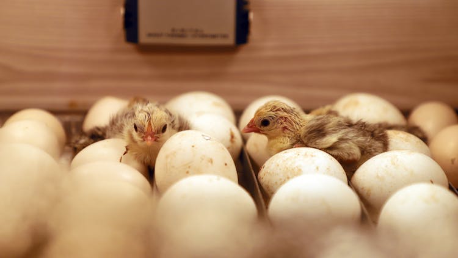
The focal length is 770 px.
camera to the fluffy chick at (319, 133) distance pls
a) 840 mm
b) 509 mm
b
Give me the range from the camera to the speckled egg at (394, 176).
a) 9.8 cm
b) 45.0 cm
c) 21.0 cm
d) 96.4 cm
b
